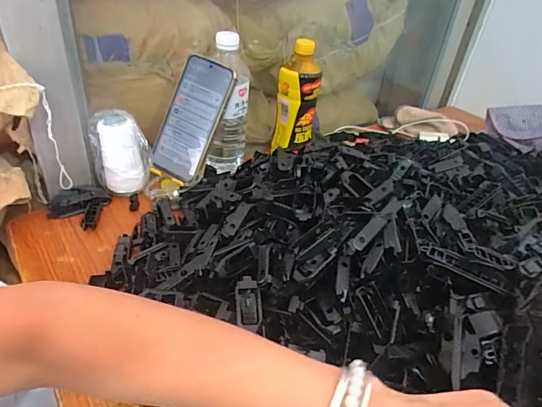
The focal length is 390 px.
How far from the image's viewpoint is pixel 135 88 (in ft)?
1.880

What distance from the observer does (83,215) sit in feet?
1.680

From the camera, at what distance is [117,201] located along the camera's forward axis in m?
0.546

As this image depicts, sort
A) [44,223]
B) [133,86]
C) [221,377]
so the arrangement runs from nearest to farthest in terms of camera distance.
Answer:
[221,377] < [44,223] < [133,86]

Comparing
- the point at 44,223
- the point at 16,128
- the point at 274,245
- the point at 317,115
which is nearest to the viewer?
the point at 274,245

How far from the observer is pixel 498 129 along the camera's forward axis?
2.600 ft

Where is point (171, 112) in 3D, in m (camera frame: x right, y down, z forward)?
(-0.138, -0.127, 0.539)

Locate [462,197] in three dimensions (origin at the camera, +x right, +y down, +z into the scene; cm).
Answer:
(21.9, -0.7, 44.5)

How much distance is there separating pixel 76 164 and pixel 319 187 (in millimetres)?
355

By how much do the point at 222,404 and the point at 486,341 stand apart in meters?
0.203

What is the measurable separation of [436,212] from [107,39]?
464 mm

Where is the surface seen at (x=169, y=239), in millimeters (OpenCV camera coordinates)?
(-122, 44, 468)

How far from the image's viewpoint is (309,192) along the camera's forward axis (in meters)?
0.416

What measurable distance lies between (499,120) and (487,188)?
1.397ft

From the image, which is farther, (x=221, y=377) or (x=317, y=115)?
(x=317, y=115)

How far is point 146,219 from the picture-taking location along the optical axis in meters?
0.498

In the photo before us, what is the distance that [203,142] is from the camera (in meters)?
0.523

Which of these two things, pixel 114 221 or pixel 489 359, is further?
pixel 114 221

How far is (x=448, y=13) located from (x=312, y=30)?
428mm

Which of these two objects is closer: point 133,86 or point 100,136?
point 100,136

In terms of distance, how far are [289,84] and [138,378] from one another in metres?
0.506

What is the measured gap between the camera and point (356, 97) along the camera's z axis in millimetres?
934

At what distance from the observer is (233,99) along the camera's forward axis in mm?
557
